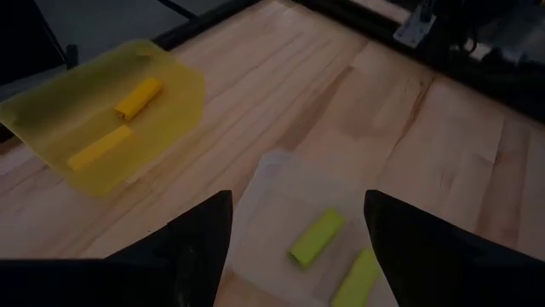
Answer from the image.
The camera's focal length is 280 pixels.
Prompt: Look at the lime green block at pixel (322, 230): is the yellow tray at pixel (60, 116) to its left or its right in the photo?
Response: left

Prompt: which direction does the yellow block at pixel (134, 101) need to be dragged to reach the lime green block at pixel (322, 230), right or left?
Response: right

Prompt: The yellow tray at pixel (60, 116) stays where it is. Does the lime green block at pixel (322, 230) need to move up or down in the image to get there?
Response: up

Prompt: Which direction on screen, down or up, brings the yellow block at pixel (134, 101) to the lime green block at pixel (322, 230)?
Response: down

